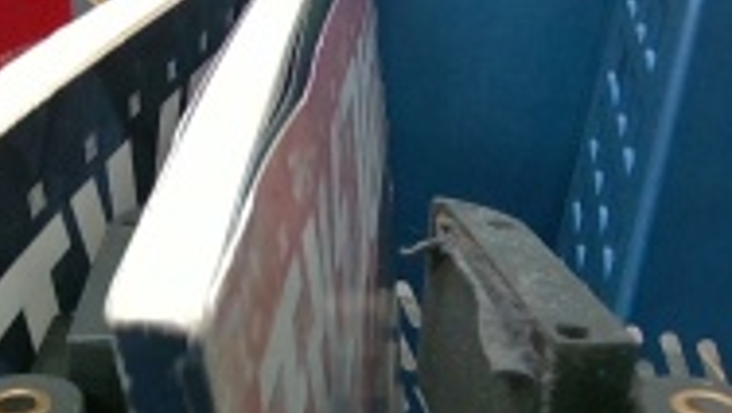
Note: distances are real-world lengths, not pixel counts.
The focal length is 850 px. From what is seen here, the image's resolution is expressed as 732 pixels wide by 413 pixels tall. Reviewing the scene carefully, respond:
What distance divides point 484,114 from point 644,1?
0.067 metres

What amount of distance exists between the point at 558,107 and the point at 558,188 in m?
0.025

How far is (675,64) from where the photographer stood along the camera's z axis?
14.7 centimetres

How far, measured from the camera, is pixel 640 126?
0.168 metres

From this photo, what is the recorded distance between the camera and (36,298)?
7.0 cm

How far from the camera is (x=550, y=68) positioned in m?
0.239

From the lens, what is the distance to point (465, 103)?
24.7cm

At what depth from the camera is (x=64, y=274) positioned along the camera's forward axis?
0.075 meters

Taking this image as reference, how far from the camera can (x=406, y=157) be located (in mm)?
257

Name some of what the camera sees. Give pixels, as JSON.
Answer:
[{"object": "thin leaning magazine", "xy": [270, 274]}]

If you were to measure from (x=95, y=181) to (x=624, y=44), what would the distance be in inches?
6.02

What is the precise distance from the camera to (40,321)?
7.1cm

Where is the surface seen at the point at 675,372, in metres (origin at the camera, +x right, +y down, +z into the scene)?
(0.094, 0.051, 0.278)

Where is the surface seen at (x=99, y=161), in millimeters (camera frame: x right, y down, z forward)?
(-27, -4, 82)
